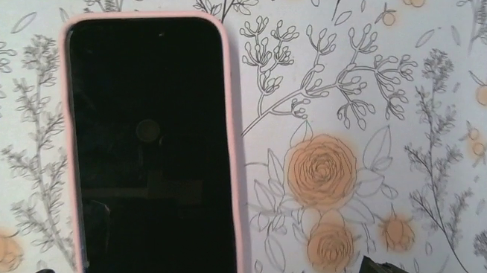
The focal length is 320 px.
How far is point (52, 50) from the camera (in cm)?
14.8
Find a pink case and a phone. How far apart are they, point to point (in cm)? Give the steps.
Pink case: pixel (138, 14), depth ≈ 14.5 cm
Phone: pixel (145, 61), depth ≈ 14.6 cm
Difference across the image ≈ 2.1 cm
Depth difference = 14.6 - 14.5 = 0.1 cm
Distance = √(difference across the image² + depth difference²) = √(2.1² + 0.1²) = 2.1 cm
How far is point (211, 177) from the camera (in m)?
0.152
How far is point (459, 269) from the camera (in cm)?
17.9
